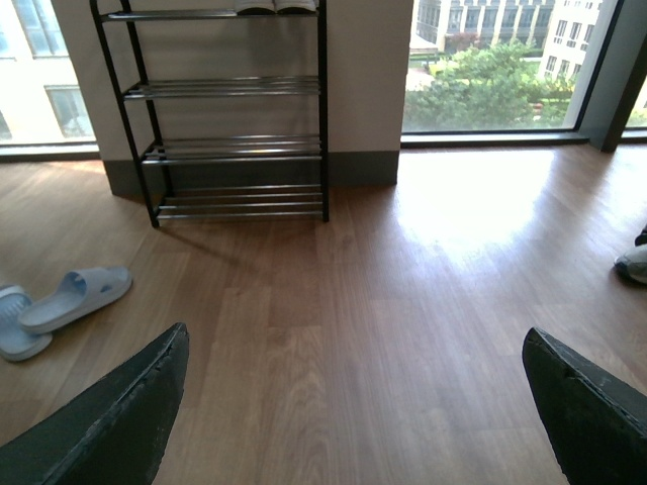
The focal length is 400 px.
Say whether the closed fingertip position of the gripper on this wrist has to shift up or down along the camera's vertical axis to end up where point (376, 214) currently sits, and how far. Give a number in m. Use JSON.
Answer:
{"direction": "up", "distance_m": 0.119}

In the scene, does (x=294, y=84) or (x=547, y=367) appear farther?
(x=294, y=84)

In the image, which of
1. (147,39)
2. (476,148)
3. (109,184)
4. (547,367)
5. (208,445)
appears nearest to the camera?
(547,367)

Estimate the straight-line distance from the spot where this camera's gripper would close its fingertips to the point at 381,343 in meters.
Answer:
0.693

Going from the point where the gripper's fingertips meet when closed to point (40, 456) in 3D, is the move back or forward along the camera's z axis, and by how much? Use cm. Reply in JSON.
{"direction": "back", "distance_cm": 4.2}

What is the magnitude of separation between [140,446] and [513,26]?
1.796 m

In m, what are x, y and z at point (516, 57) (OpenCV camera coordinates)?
(0.739, -0.732, 1.533)

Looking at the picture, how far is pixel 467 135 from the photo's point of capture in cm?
166.1

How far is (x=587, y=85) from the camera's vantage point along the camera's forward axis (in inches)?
62.10

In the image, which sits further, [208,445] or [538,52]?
[538,52]

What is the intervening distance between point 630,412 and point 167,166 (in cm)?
137.7

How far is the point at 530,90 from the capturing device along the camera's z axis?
1601mm

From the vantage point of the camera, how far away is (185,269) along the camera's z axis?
3.209 feet

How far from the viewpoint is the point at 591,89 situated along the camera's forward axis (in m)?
1.565

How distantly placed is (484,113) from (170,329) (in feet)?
5.895

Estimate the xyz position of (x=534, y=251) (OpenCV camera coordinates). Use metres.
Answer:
(0.536, 0.009, 1.020)

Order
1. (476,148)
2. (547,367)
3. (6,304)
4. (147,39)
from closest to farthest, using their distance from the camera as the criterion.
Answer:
(547,367) < (6,304) < (147,39) < (476,148)

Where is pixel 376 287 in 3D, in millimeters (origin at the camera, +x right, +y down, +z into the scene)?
(119, 90, 907)

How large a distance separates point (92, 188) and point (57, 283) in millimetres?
567

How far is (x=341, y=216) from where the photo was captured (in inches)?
47.00

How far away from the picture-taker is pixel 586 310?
837 mm

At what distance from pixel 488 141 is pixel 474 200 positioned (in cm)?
50.4

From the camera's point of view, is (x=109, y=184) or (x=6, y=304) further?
(x=109, y=184)

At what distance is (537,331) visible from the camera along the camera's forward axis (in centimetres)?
9.2

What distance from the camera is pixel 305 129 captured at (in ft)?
4.101

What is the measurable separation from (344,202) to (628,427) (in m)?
1.215

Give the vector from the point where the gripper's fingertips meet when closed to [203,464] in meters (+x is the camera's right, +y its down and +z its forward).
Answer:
(-0.182, 0.293, 0.480)
